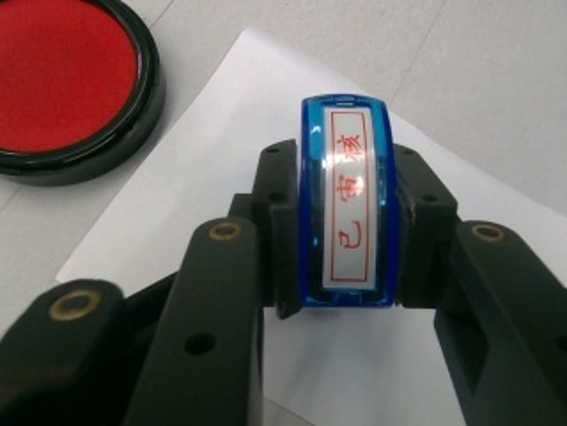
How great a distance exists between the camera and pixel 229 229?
81 millimetres

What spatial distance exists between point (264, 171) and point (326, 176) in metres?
0.017

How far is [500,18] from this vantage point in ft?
0.522

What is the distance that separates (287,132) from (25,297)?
0.096 metres

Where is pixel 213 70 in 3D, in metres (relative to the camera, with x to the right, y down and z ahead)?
(-0.025, -0.052, 0.142)

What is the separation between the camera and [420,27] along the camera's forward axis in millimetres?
154

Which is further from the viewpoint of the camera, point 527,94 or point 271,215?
point 527,94

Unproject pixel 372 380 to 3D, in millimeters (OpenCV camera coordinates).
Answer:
(28, 52, 118)

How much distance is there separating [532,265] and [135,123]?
114 millimetres

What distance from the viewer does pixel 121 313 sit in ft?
0.207

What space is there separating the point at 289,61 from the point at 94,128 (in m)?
0.072

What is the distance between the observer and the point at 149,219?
12.6 cm

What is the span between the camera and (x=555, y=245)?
0.438 feet

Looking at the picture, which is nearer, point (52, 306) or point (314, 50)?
point (52, 306)

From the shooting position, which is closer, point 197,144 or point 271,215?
point 271,215

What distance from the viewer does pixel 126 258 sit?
0.123 m

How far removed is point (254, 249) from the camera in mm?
74
